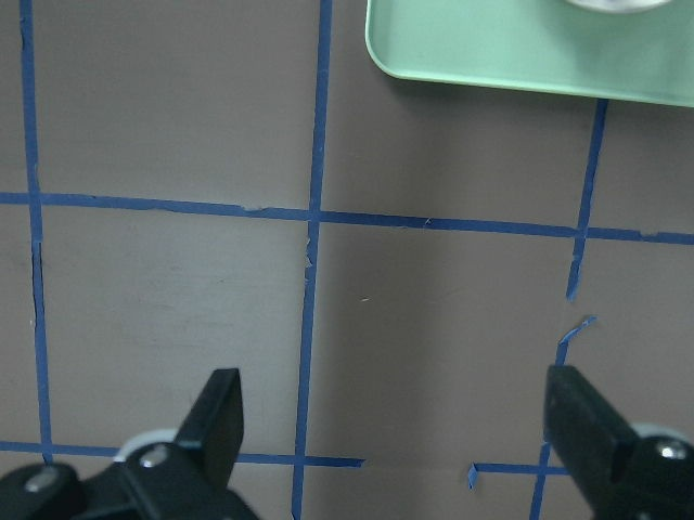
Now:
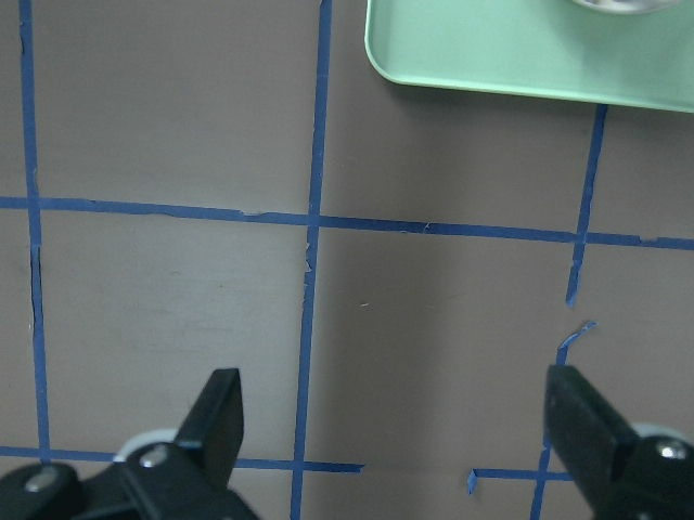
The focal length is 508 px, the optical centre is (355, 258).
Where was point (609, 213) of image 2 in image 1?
[610, 208]
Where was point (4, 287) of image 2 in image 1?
[6, 283]
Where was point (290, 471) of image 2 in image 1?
[291, 466]
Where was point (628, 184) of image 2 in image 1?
[628, 179]
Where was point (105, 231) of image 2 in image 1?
[106, 226]
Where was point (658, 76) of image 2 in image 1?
[659, 71]
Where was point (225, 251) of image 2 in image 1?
[225, 247]
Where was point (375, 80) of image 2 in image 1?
[376, 75]
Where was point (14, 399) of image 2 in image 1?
[16, 394]
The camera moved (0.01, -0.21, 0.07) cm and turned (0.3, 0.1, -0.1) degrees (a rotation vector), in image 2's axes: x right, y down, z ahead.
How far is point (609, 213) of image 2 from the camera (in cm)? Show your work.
Match in image 1: (610, 208)
Lens distortion: small
Without the rotation = (610, 208) rotated by (-0.3, -0.1, 0.1) degrees = (609, 211)
Parallax in y = 211 - 213 = -2 px, too small to triangulate
Depth by eye ≈ 44.7 cm
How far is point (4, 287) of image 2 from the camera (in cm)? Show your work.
Match in image 1: (6, 283)
Lens distortion: small
Without the rotation = (6, 283) rotated by (-0.3, -0.1, 0.1) degrees = (5, 285)
Parallax in y = 285 - 287 = -2 px, too small to triangulate
Depth by eye ≈ 43.8 cm
